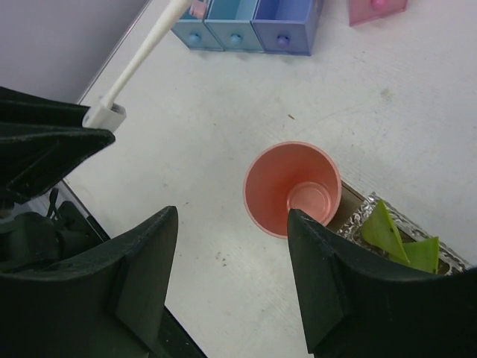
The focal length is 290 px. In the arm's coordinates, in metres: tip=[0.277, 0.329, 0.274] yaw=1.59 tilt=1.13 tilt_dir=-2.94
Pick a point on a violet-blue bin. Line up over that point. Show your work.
Violet-blue bin: pixel (285, 24)
Going straight down, the gripper lands at: (308, 234)
Gap right in the image: about -0.002 m
Gap up in the image: about 0.266 m
Image right, in the arm's axes = (cos(yaw), sin(yaw)) = (cos(1.59), sin(1.59)) = (-0.019, 1.000)
Image up, in the arm's axes = (-sin(yaw), cos(yaw)) = (-1.000, -0.019)
Move = gap right * image right + gap up * image up = -0.002 * (-0.019, 1.000) + 0.266 * (-1.000, -0.019) = (-0.266, -0.007) m
New position = tip + move = (0.277, 0.329) + (-0.266, -0.007) = (0.011, 0.322) m
Length of the move = sqrt((-0.266)^2 + (-0.007)^2) = 0.266 m
Lined up to begin with (within 0.02 m)? 0.266 >= 0.02, so no
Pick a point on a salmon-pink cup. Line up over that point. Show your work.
Salmon-pink cup: pixel (294, 175)
Going straight down, the gripper lands at: (308, 234)
Gap right in the image: about -0.005 m
Gap up in the image: about 0.067 m
Image right, in the arm's axes = (cos(yaw), sin(yaw)) = (cos(1.59), sin(1.59)) = (-0.019, 1.000)
Image up, in the arm's axes = (-sin(yaw), cos(yaw)) = (-1.000, -0.019)
Move = gap right * image right + gap up * image up = -0.005 * (-0.019, 1.000) + 0.067 * (-1.000, -0.019) = (-0.067, -0.006) m
New position = tip + move = (0.277, 0.329) + (-0.067, -0.006) = (0.210, 0.323) m
Length of the move = sqrt((-0.067)^2 + (-0.006)^2) = 0.067 m
Lined up to begin with (within 0.02 m)? 0.067 >= 0.02, so no
